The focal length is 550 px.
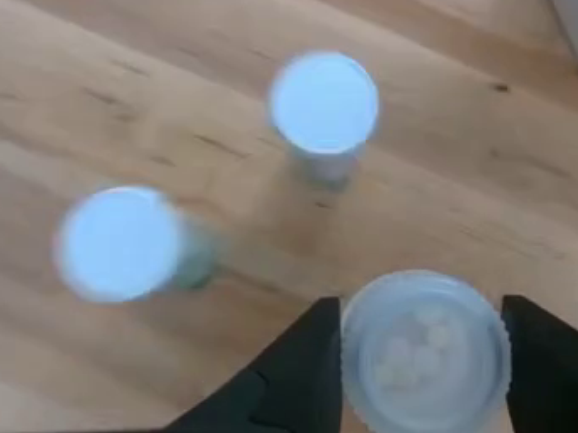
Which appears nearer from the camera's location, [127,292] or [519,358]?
[519,358]

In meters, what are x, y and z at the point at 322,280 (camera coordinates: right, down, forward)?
(0.013, 0.023, 0.194)

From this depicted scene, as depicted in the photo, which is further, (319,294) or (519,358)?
(319,294)

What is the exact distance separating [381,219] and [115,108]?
0.102 m

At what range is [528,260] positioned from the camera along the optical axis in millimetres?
192

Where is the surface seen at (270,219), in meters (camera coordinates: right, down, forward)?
(-0.006, 0.001, 0.198)

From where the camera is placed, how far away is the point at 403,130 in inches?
7.87

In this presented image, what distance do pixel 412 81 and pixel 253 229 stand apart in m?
0.081

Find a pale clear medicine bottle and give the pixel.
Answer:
[423,356]

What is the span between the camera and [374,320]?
9.4cm

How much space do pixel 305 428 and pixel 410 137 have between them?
0.150 m

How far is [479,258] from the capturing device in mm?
193

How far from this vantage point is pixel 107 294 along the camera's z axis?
131mm

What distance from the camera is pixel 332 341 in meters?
0.085

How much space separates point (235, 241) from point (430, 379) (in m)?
0.117

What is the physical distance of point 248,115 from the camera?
7.99 inches

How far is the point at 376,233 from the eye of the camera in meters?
0.195

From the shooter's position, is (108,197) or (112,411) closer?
(108,197)
